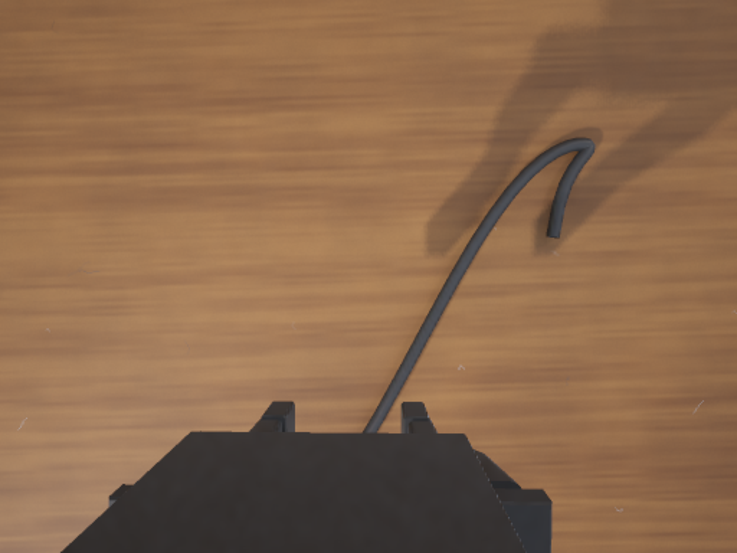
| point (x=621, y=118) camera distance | 20.2 centimetres |
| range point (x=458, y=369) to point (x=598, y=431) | 7.9 centimetres |
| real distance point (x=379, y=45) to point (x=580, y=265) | 14.8 centimetres |
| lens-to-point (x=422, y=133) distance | 20.3 centimetres |
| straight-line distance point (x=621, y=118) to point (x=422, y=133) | 9.8 centimetres |
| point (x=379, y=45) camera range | 20.0 centimetres |
